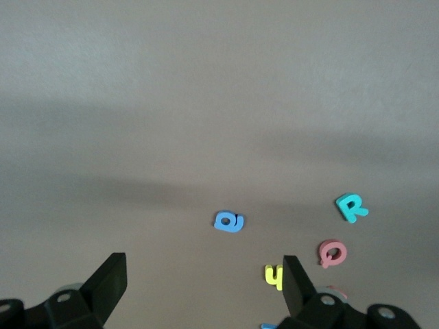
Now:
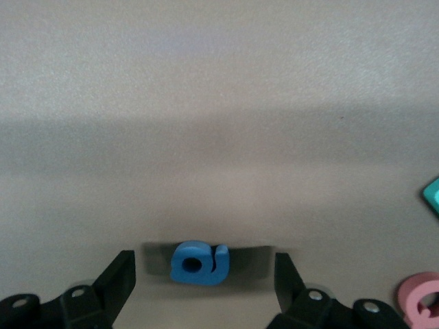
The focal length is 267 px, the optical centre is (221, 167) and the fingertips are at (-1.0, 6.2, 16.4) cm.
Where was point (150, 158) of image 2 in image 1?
[216, 171]
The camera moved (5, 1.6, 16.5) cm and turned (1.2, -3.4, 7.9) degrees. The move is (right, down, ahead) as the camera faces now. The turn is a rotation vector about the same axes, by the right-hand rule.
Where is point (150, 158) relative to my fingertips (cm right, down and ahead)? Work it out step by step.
Match in image 1: (216, 171)
Lens distortion: small
Corrected for the turn = (216, 171) rotated by (-1.2, 3.4, -7.9) degrees = (233, 176)
Parallax in x = 233 - 150 = 83 px
Pixels from centre = 233 - 221 = 12 px
Depth = (focal length * move right - pixels from centre * move ahead) / parallax = (267 * 5 - 12 * 16.5) / 83 = (1335 - 198) / 83 = 1137 / 83 = 13.7 cm
Right of the camera = (x - centre x) * depth / focal length = (150 - 221) * 13.7 / 267 = -3.6 cm
Down from the camera = (y - centre y) * depth / focal length = (158 - 167) * 13.7 / 267 = -0.5 cm
From the fingertips = (right, down, depth) - fingertips = (-3.6, -0.5, 13.7) - (-1.0, 6.2, 16.4) = (-2.6, -6.7, -2.7) cm
Would the fingertips close on that exact spot? no
